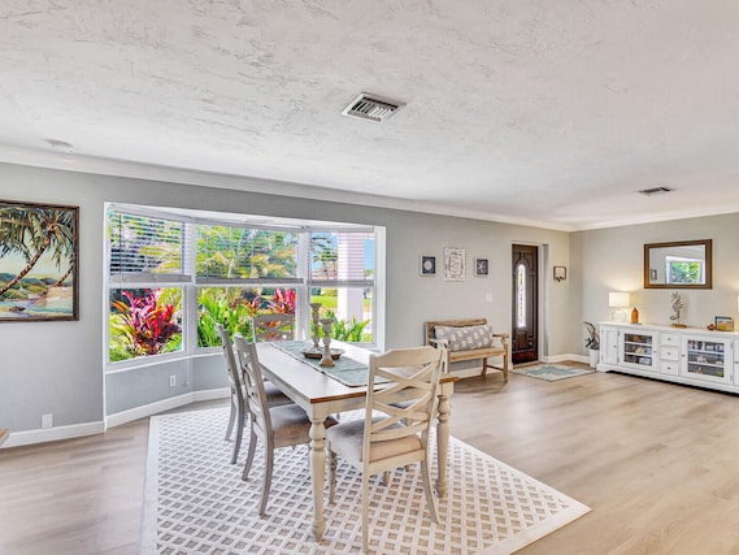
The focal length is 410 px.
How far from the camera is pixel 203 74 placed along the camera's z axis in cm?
207

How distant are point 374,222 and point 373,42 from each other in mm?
3382

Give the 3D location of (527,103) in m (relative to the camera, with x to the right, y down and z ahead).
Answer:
(0.92, -1.01, 2.34)

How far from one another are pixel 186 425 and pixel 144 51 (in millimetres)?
3150

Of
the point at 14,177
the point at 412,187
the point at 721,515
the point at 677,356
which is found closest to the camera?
the point at 721,515

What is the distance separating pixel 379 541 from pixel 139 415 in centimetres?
300

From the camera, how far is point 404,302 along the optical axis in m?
5.38

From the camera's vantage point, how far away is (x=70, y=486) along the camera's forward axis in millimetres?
2705

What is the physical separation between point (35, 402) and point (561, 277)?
7.20 meters

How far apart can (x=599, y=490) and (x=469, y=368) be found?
3.25m

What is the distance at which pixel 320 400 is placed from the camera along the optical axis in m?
2.12

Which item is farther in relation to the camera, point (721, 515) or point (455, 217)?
point (455, 217)

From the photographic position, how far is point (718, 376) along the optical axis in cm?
500

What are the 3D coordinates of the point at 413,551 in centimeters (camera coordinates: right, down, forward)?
(22, 138, 205)

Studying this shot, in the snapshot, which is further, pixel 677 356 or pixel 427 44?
pixel 677 356

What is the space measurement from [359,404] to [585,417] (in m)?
2.95

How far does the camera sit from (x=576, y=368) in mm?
6410

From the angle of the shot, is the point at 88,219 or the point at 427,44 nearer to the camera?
the point at 427,44

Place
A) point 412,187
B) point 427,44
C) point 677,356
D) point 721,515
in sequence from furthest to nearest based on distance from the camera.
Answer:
point 677,356 > point 412,187 > point 721,515 > point 427,44

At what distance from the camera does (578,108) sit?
2391 millimetres

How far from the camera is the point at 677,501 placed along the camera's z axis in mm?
2504

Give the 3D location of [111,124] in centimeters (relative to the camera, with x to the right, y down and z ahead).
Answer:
(-172, -102, 274)

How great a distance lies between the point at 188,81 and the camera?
84.3 inches
